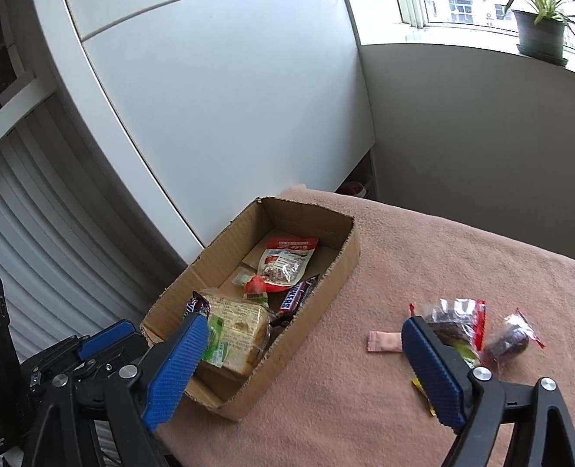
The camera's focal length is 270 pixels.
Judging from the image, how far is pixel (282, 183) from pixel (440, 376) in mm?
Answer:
462 mm
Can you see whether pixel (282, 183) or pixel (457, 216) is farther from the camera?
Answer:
pixel (457, 216)
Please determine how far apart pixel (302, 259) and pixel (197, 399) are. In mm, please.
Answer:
211 mm
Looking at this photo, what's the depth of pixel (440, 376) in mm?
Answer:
68 mm
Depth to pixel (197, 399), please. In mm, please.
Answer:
199 mm
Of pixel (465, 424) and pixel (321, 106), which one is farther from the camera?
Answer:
pixel (321, 106)
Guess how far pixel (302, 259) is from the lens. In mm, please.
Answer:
342 mm
